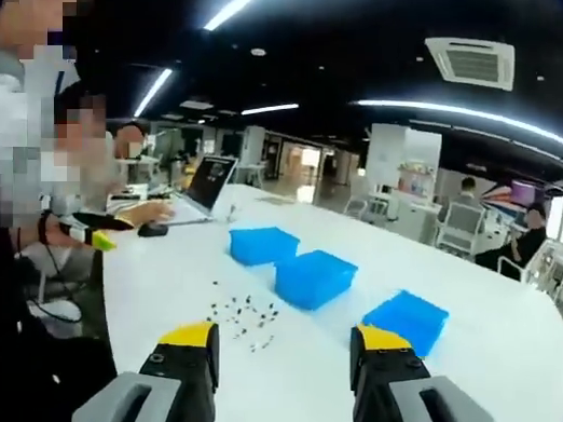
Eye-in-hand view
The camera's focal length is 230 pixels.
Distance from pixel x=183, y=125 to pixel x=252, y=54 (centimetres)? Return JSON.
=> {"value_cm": 286.7}
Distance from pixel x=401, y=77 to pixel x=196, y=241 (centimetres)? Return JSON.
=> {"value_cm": 331.4}
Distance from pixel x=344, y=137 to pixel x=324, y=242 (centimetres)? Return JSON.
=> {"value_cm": 457.5}
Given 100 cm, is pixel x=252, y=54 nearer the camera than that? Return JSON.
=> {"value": false}
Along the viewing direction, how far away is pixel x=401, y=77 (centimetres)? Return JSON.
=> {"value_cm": 247.1}
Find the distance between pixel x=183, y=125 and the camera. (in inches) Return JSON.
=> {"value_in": 194.5}
